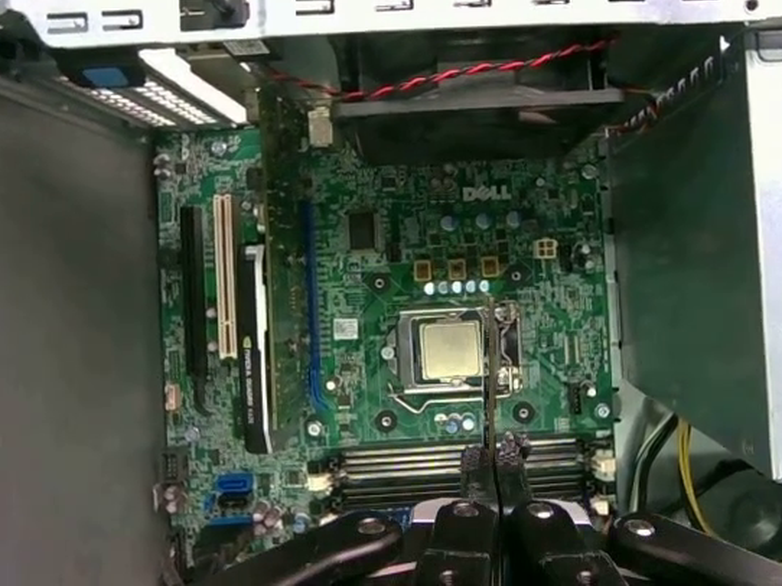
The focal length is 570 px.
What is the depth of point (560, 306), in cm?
31.5
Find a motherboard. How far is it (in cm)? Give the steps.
Location: (352, 303)
Opposite edges: (163, 326), (608, 322)
Apparent size = sqrt((608 - 163)^2 + (326 - 322)^2) = 445 px
Physical size: about 24.3 cm
Depth = focal length * physical size / apparent size = 570 * 24.3 / 445 = 31.1 cm
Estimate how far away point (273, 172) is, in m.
0.251
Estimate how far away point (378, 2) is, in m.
0.159
